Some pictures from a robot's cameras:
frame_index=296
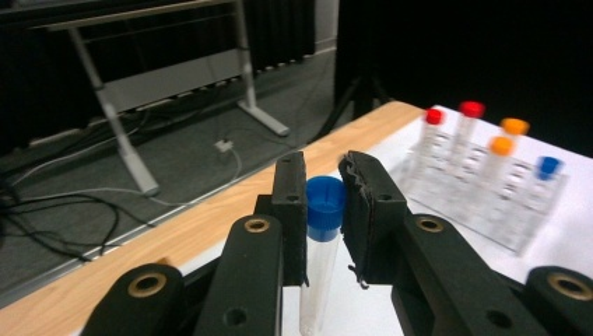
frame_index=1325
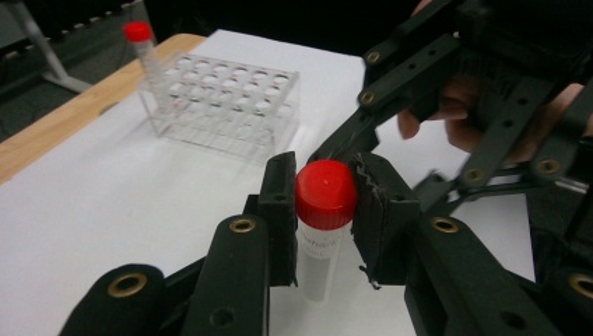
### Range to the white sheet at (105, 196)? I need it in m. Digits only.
0.30

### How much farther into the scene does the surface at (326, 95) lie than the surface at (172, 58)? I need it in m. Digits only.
0.08

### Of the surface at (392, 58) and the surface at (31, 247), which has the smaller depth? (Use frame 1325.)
surface at (392, 58)

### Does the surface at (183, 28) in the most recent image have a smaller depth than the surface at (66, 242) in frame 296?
no

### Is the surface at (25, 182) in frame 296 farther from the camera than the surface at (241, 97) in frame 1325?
yes

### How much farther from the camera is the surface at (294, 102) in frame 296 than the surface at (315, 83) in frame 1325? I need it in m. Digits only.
1.57

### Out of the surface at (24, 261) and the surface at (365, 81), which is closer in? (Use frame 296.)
surface at (24, 261)

